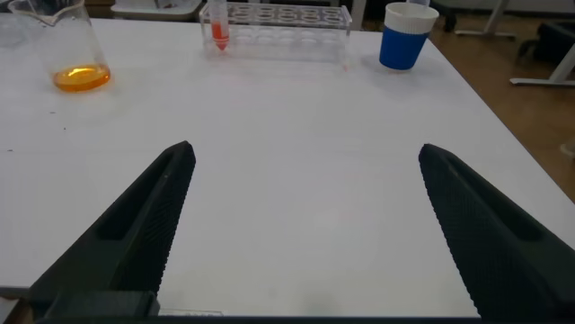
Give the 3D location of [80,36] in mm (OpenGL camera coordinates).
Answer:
(-267, 167, -376)

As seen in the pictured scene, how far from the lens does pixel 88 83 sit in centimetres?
41.1

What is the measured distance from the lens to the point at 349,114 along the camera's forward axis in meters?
0.400

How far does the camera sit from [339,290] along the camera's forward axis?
0.745ft

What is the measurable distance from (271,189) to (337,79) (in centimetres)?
25.4

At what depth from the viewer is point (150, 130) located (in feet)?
1.172

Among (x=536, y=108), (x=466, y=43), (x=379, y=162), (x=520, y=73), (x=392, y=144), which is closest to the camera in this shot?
(x=379, y=162)

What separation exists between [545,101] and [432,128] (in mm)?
2155

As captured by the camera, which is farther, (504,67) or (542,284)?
(504,67)

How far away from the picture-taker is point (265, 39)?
1.631ft

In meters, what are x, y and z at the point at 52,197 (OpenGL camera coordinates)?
(-0.224, -0.031, -0.278)

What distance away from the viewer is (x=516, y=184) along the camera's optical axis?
1.037 ft

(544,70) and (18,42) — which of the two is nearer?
(18,42)

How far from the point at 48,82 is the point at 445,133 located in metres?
0.570

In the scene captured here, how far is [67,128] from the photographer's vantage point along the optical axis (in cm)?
35.4

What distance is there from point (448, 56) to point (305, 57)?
234.1 cm

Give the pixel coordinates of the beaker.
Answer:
[67,49]

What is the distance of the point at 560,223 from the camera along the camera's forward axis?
282 mm
